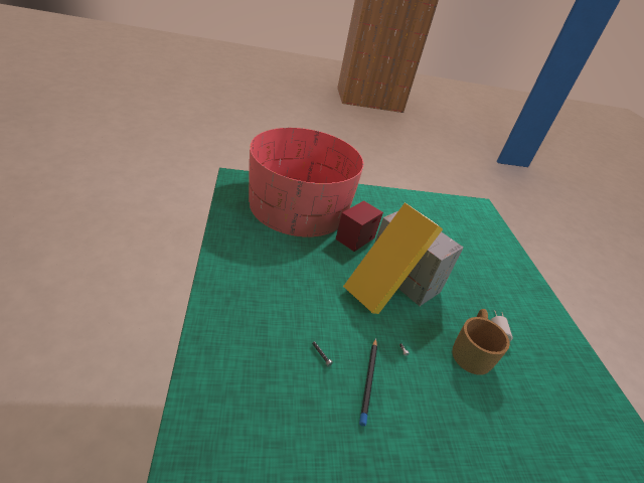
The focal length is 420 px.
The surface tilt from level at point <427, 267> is 90°.
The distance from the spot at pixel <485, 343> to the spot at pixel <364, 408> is 252 millimetres.
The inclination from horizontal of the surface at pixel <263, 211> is 85°.
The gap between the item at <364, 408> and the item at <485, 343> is 127 millimetres.
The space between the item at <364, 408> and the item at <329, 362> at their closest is 53 millimetres.
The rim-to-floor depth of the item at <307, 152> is 130 millimetres.
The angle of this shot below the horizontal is 38°.
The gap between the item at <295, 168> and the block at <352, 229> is 13 millimetres.
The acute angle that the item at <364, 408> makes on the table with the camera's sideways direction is 77°.
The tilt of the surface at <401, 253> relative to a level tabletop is 55°.
